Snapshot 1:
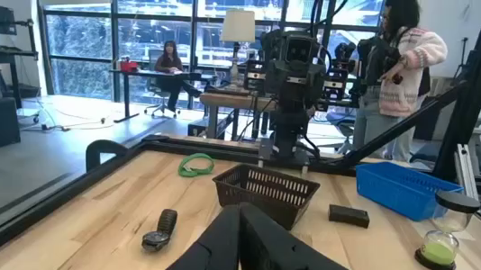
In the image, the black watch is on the left.
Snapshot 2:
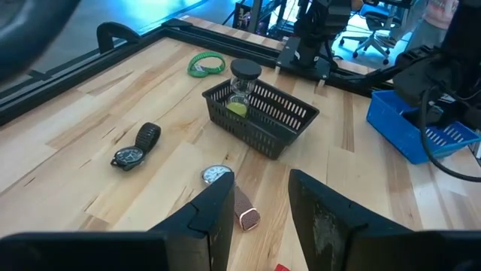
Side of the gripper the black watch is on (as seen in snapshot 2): left
